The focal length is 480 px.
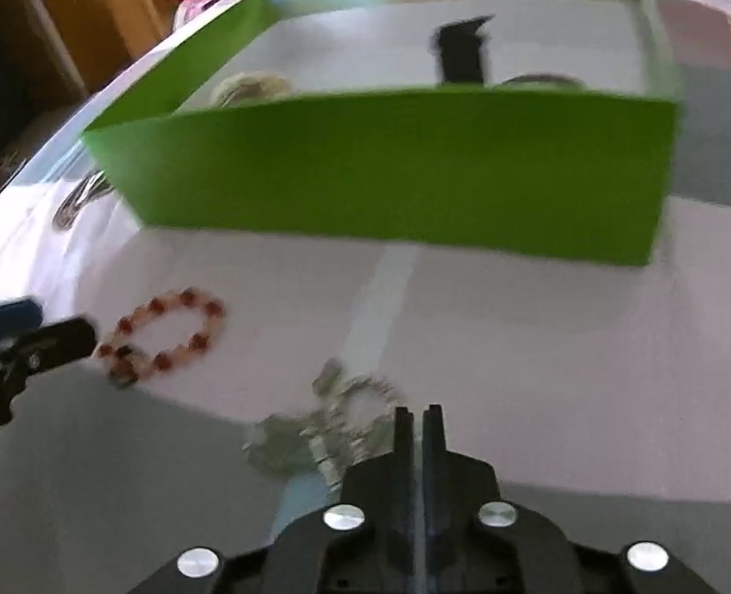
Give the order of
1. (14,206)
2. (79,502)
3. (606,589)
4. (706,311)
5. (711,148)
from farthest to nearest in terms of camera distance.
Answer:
(14,206) → (711,148) → (79,502) → (706,311) → (606,589)

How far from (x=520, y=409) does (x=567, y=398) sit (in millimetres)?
16

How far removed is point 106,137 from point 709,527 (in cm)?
29.6

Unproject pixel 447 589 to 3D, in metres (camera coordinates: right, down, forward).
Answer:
(0.012, 0.046, 0.064)

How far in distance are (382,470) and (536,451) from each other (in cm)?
6.6

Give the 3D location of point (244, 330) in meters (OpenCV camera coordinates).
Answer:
(-0.051, 0.014, 0.199)

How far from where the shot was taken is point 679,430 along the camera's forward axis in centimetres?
12.3

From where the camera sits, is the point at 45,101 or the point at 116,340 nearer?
the point at 116,340

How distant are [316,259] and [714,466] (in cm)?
17.6

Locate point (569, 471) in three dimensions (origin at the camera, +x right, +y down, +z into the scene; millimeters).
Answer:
(60, 53, 128)

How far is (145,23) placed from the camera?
8.765 feet

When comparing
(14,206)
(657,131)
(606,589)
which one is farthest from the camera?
(14,206)

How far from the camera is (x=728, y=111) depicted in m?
0.207

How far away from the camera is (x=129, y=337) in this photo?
21.7cm

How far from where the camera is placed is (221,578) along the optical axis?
0.210ft

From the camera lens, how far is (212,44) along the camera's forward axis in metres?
0.294

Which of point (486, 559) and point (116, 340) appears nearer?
point (486, 559)

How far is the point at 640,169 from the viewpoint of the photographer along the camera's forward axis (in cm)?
12.9

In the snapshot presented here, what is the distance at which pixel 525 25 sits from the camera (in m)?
0.277

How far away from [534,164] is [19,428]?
27.3cm

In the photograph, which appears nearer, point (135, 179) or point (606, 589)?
point (606, 589)

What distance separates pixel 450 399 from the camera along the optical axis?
0.155 meters

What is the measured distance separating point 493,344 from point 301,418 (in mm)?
72
